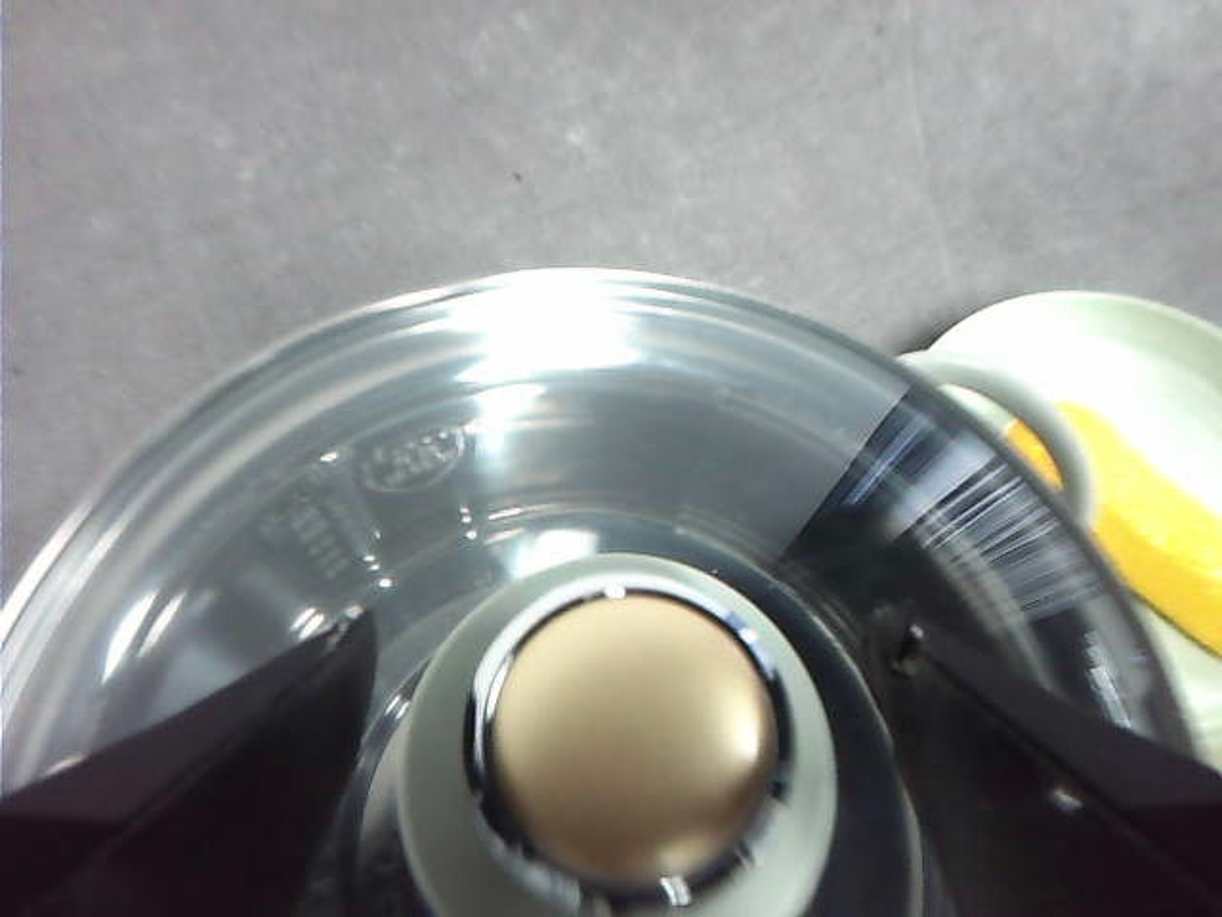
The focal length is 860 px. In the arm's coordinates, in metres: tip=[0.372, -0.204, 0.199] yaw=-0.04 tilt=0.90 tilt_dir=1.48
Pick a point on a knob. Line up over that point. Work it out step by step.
Knob: pixel (631, 717)
Going straight down, the gripper lands at: (624, 635)
Error right in the image ≈ 0.001 m
Error up in the image ≈ -0.014 m
Image right, in the arm's axes = (cos(yaw), sin(yaw)) = (cos(-0.04), sin(-0.04)) = (0.999, -0.040)
Image up, in the arm's axes = (-sin(yaw), cos(yaw)) = (0.040, 0.999)
Move = error right × image right + error up × image up = 0.001 × (0.999, -0.040) + (-0.014) × (0.040, 0.999) = (0.000, -0.014) m
Goal = tip + move = (0.372, -0.204) + (0.000, -0.014) = (0.372, -0.218) m
Length of the move = √(0.000² + (-0.014)²) = 0.014 m
Lined up to begin with (within 0.02 m)? 0.014 < 0.02, so yes
